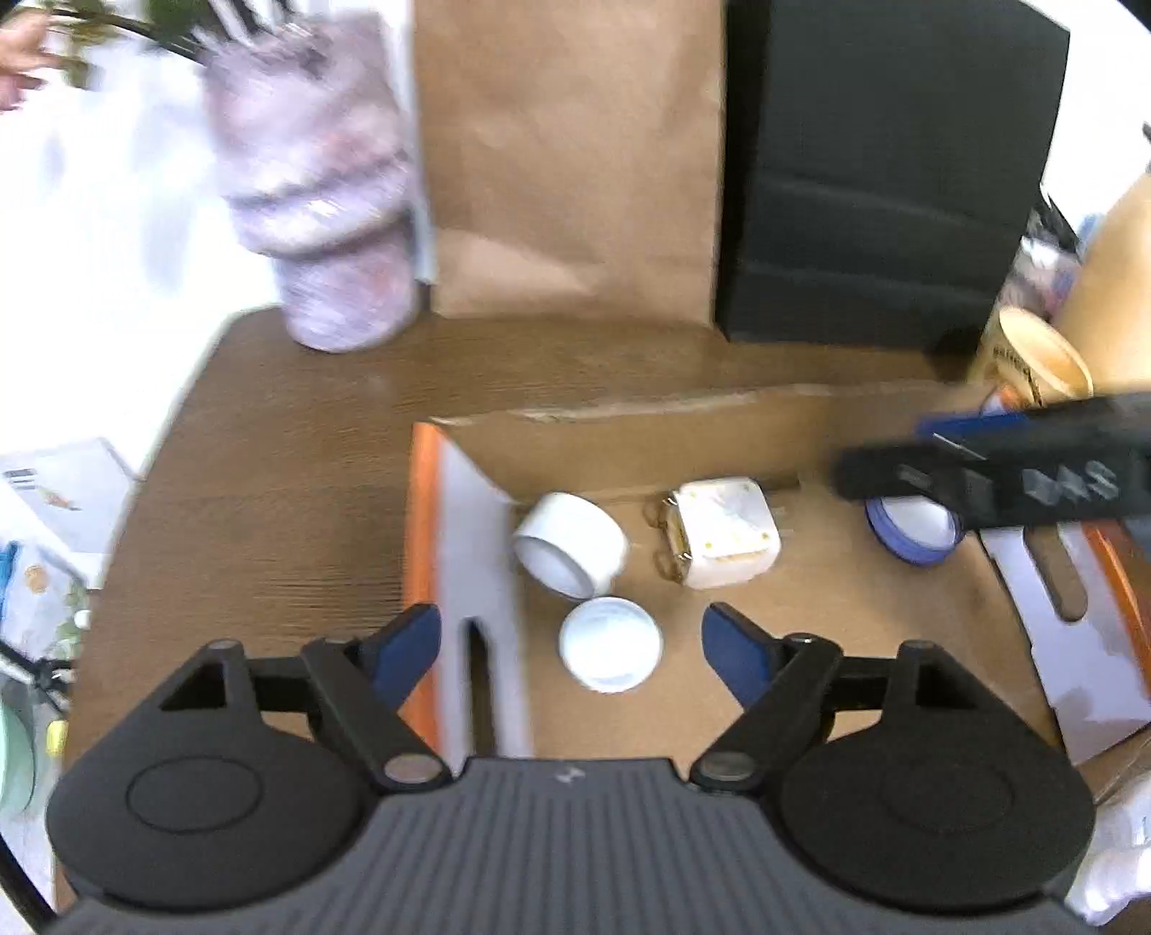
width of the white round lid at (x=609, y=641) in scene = 0.042 meters
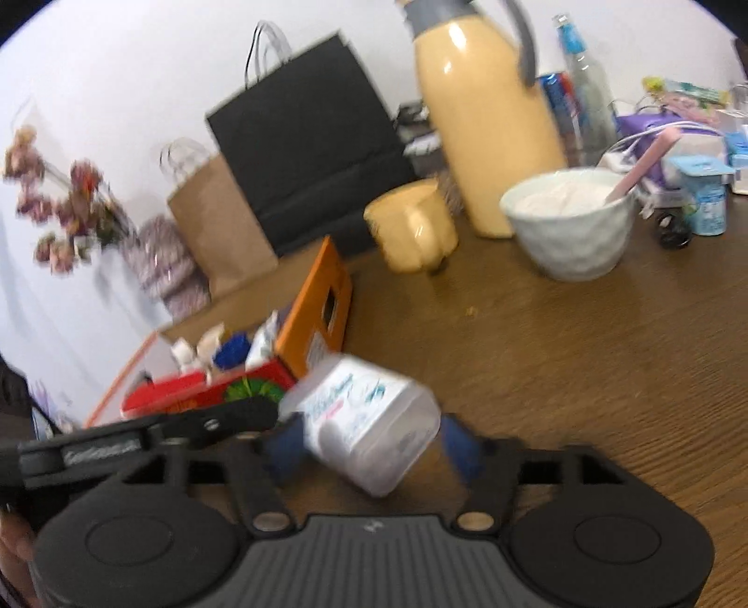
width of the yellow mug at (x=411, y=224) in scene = 0.089 meters
